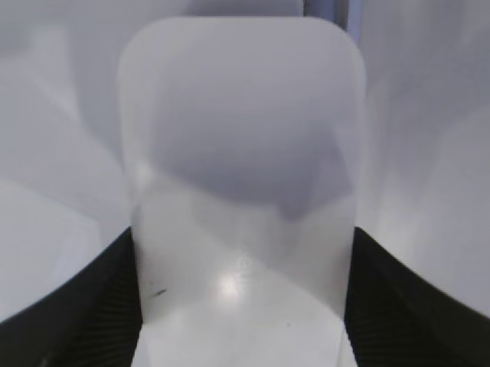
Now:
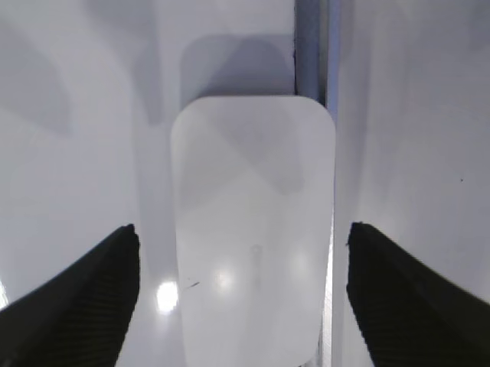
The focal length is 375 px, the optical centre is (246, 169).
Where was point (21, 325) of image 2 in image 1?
on the gripper
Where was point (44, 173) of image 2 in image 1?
out of view
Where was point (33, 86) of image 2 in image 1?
out of view
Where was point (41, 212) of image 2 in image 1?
out of view
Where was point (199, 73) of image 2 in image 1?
[176, 11]
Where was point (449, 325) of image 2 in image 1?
on the gripper
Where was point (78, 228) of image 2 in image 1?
[13, 212]
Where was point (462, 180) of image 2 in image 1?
out of view
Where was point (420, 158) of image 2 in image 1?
[446, 140]
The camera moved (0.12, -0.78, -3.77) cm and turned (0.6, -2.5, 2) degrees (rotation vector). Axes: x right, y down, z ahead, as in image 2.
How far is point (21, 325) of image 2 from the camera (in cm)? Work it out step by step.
In image 1: it moves with the camera, so can't triangulate
Estimated depth: about 6.8 cm
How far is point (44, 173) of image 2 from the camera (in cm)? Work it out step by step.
In image 1: out of view, so can't triangulate
Estimated depth: about 16.8 cm
